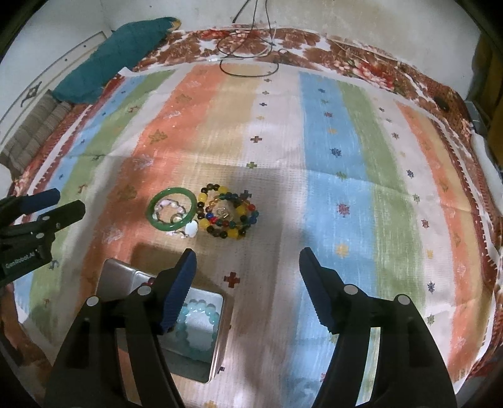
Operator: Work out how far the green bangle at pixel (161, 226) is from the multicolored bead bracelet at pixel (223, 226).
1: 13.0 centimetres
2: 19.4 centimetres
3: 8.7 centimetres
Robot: 3
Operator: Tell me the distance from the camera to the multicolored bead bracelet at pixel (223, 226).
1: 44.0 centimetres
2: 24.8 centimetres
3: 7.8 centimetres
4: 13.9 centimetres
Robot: 2
